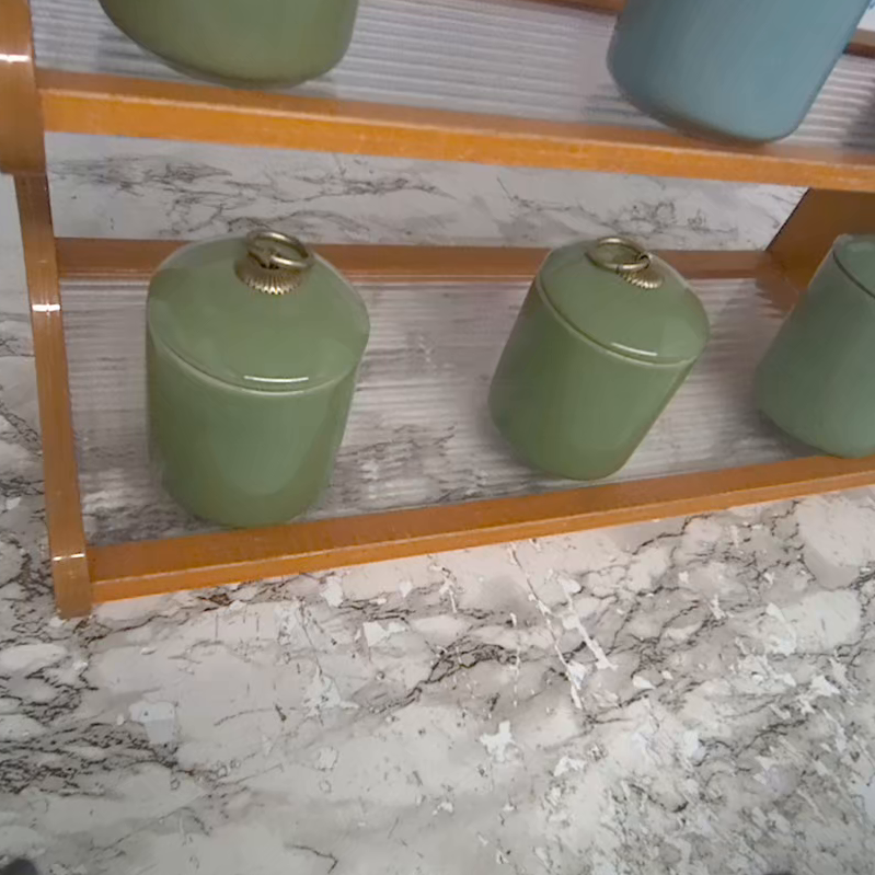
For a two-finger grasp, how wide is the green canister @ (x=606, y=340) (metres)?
0.070
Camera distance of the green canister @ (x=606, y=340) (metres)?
0.285
